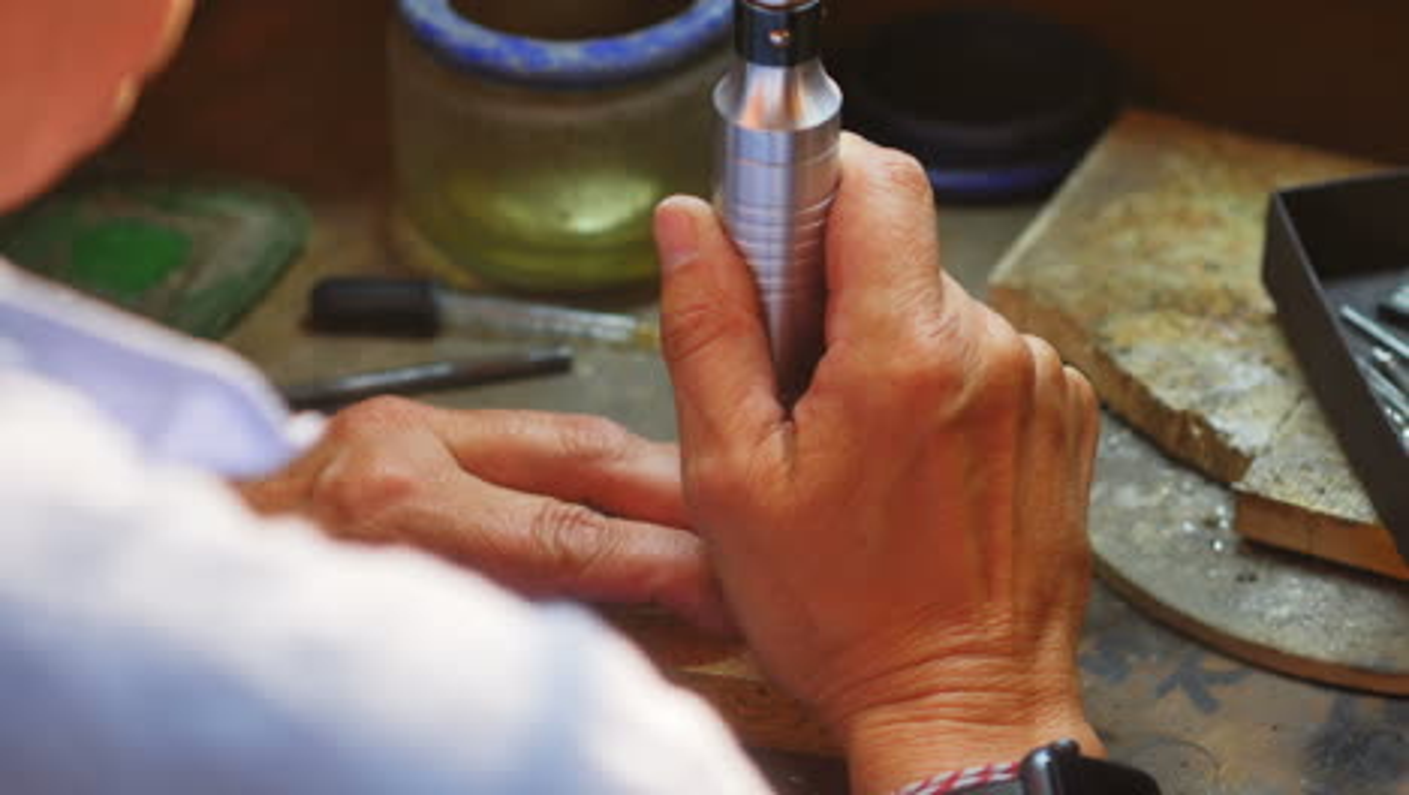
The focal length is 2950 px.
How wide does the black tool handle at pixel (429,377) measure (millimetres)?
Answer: 9 millimetres
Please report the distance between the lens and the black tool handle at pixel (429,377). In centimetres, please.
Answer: 96.9 centimetres
